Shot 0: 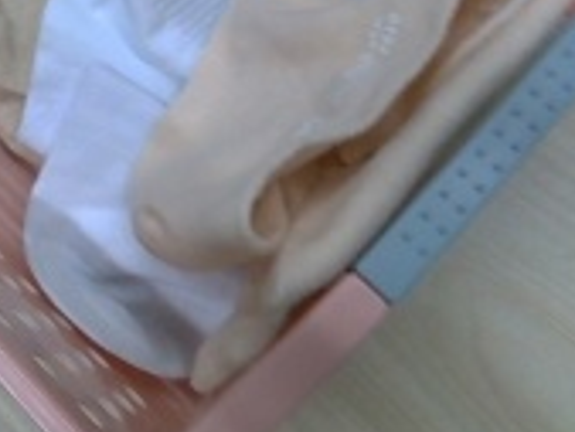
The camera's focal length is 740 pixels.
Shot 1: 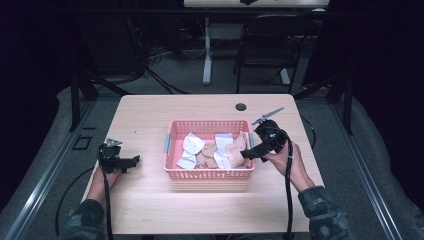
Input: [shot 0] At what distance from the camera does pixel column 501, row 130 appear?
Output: 16.1 cm.
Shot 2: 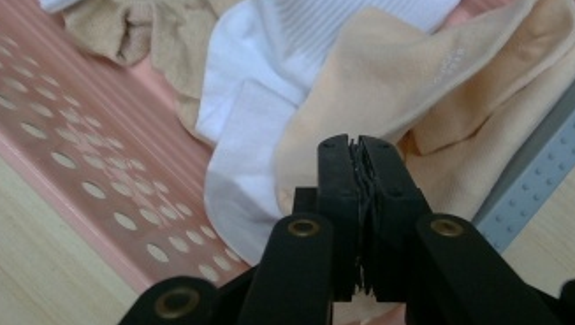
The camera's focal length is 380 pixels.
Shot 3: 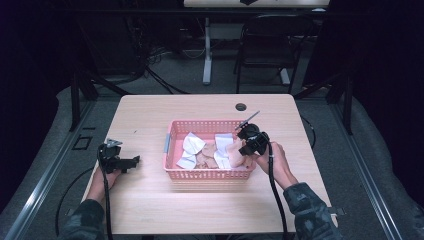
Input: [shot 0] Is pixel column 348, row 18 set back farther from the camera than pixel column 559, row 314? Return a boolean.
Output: False
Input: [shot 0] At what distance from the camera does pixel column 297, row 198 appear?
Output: 16.3 cm.
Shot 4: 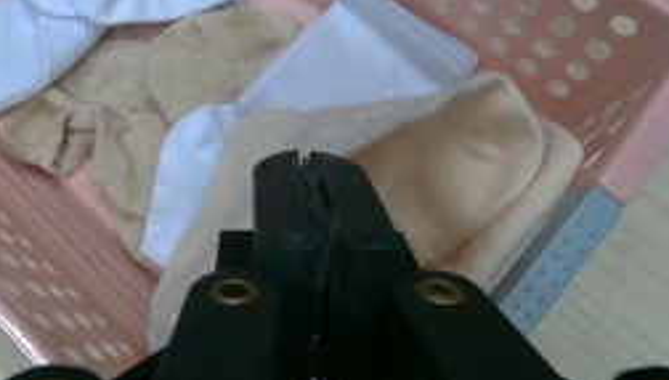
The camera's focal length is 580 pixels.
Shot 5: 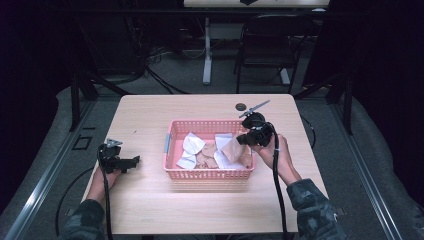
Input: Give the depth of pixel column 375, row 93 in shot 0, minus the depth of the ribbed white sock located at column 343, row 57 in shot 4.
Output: -8.6 cm.
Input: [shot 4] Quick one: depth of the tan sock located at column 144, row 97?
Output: 25.0 cm.
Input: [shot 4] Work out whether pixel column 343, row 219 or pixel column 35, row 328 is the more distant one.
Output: Pixel column 35, row 328.
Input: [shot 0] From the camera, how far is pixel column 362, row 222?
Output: 15.5 cm.
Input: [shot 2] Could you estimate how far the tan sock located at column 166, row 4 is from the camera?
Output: 19.4 cm.
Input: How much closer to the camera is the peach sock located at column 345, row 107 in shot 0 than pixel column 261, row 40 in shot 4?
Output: 8.6 cm.
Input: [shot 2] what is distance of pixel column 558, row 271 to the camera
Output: 17.8 cm.
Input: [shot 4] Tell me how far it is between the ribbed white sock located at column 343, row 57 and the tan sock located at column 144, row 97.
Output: 9.1 cm.
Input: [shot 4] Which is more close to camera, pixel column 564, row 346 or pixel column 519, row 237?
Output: Pixel column 519, row 237.
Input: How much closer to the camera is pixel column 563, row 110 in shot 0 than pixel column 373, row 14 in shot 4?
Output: 10.0 cm.
